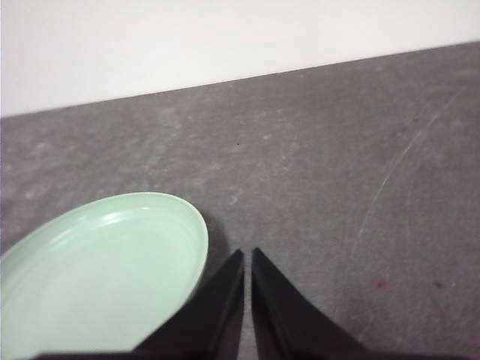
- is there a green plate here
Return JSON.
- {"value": true}
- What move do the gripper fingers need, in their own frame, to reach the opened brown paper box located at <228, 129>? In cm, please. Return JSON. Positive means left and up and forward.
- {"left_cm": null, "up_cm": null, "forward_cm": null}
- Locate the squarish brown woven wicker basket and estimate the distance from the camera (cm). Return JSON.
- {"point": null, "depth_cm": null}
